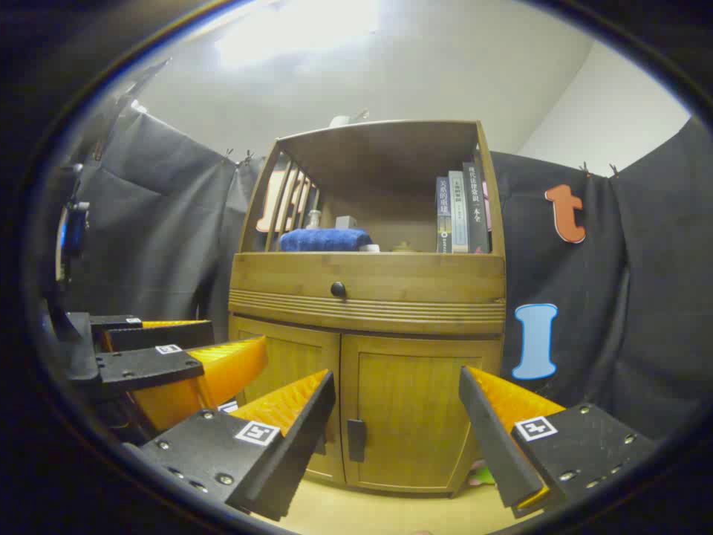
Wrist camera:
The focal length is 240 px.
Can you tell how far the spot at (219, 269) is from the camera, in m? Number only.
0.820
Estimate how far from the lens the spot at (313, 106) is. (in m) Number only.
1.437
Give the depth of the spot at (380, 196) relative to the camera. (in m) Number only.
0.809
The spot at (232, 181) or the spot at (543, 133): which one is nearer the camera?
spot at (232, 181)
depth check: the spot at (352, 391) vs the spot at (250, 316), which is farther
spot at (250, 316)
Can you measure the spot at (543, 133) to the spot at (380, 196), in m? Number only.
1.919
